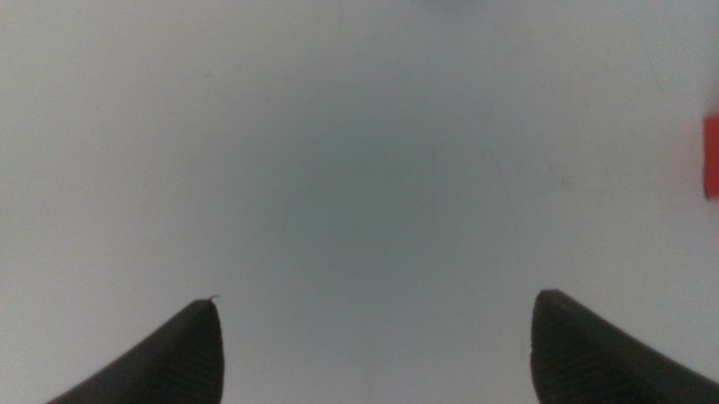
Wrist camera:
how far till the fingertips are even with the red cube 0.212 metres
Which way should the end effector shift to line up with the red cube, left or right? Right
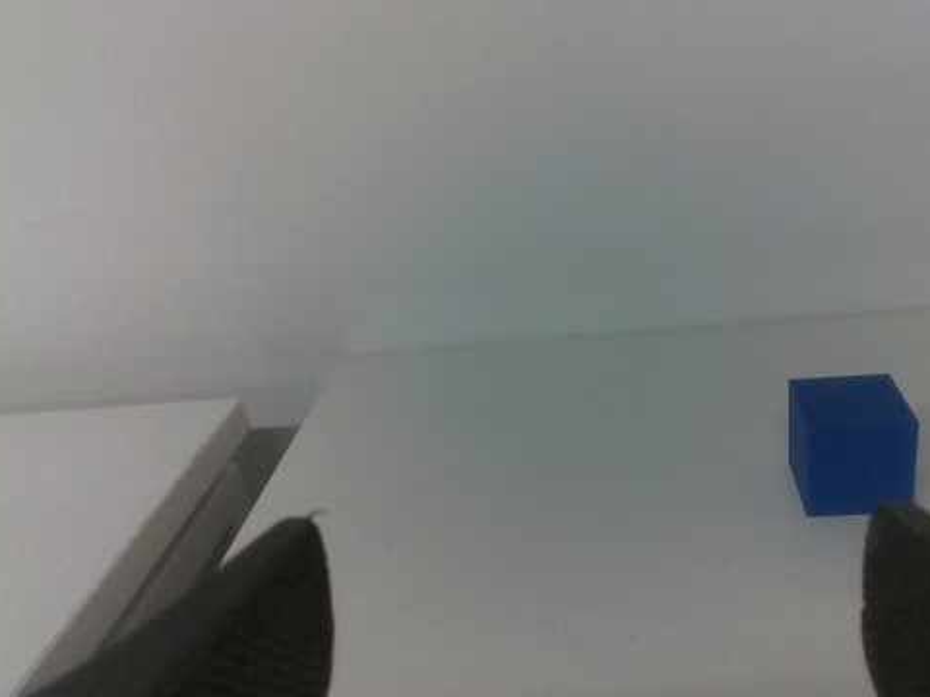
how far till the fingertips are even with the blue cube 0.256 metres
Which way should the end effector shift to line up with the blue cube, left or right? Right
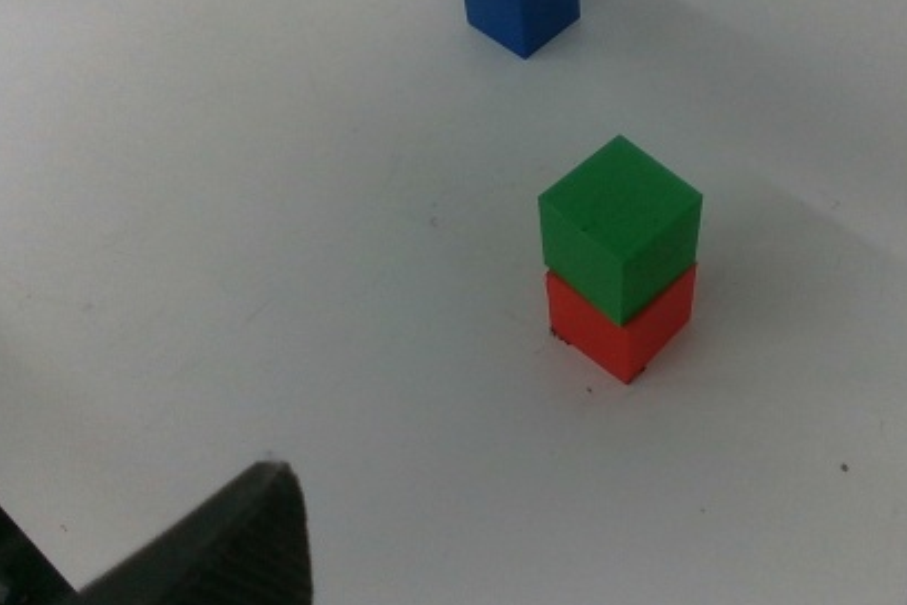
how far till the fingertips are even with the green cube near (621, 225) 0.277 metres
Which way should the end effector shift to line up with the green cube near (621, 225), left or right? Right
